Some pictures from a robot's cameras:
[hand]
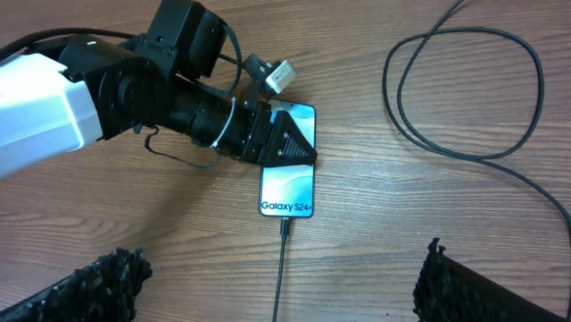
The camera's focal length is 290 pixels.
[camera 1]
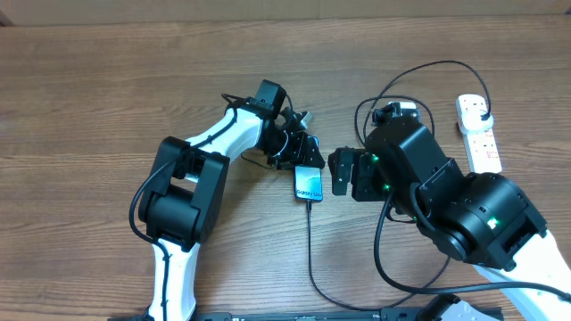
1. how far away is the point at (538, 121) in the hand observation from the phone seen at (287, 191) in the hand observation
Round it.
32 centimeters.
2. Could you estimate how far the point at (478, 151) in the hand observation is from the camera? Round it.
36 centimeters.
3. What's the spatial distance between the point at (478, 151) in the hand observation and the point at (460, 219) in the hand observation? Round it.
9 centimeters.
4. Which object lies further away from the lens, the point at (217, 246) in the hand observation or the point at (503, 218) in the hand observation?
The point at (217, 246) in the hand observation.
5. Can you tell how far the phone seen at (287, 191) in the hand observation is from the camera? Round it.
40 centimeters.
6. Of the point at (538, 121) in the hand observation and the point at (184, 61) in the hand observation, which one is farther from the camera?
The point at (538, 121) in the hand observation.
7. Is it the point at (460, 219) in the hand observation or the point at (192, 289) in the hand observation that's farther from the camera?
The point at (192, 289) in the hand observation.
